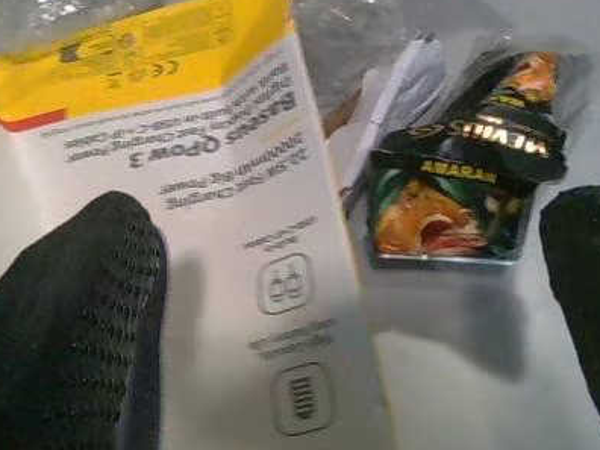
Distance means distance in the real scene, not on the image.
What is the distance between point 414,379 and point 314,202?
58 mm

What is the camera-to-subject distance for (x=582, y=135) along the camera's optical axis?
213 millimetres

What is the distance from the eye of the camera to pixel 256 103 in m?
0.147

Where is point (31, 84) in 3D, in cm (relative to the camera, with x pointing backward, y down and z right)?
(-16.6, -3.9, -7.4)

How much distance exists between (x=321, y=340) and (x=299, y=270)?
15 mm

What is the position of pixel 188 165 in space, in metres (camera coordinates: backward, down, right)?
(-0.149, -0.014, -0.027)

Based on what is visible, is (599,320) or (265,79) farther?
(265,79)

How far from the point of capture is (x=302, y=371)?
11.5cm

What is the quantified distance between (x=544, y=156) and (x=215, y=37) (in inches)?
3.64

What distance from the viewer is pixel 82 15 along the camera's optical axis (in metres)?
0.179

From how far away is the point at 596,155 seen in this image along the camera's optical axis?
20.8 centimetres

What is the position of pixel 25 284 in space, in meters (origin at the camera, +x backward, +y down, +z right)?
(-0.071, 0.007, -0.032)

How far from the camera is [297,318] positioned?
120mm

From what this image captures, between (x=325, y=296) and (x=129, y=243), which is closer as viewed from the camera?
(x=129, y=243)

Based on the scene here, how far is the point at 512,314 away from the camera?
0.557 ft

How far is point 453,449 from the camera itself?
0.473 ft

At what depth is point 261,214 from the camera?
13.5cm

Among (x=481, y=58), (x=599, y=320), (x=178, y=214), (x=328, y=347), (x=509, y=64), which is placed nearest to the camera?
(x=599, y=320)

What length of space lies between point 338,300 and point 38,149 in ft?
0.312

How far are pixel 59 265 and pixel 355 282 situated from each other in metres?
0.058

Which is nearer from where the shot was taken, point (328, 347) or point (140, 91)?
point (328, 347)

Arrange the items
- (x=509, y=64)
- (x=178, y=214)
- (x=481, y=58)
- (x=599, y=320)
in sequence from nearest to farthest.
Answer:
(x=599, y=320) → (x=178, y=214) → (x=509, y=64) → (x=481, y=58)

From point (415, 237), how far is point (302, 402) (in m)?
0.068
